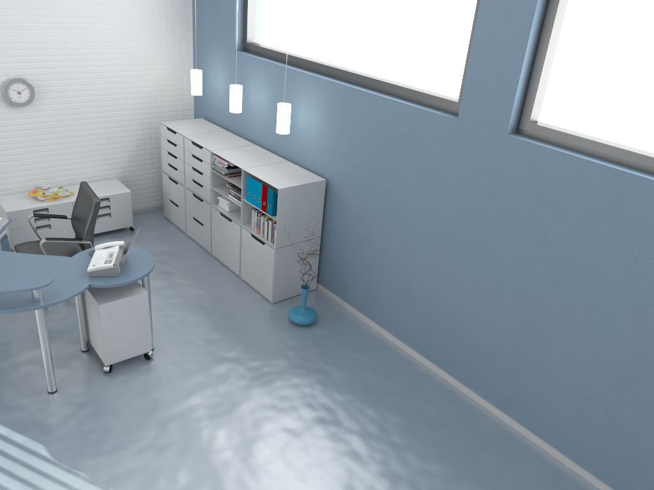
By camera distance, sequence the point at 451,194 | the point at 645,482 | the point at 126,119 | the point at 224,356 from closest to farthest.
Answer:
1. the point at 645,482
2. the point at 451,194
3. the point at 224,356
4. the point at 126,119

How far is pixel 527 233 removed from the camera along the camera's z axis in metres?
3.66

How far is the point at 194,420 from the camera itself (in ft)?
12.7

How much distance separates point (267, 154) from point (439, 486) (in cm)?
342

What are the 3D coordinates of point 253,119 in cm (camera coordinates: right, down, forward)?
(-76, -130, 585)

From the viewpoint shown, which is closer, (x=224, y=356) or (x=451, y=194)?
(x=451, y=194)

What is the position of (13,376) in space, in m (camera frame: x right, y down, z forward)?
(-2.28, 0.95, 4.12)

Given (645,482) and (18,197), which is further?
(18,197)

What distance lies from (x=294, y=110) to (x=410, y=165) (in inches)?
58.9

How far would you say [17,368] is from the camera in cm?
419

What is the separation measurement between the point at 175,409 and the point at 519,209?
8.86ft

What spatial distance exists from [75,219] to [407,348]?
3.14m

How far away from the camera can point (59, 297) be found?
3728 millimetres

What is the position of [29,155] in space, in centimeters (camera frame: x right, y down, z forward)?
(-306, -92, 582)

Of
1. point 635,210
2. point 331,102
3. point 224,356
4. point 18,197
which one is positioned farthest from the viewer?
point 18,197

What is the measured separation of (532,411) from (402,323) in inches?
49.6

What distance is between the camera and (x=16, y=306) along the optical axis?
3.59 metres

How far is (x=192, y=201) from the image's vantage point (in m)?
6.11

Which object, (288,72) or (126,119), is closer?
(288,72)

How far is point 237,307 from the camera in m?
5.18

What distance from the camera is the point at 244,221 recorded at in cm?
541

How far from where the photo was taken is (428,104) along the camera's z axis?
4177mm

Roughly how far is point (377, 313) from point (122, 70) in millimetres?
3778
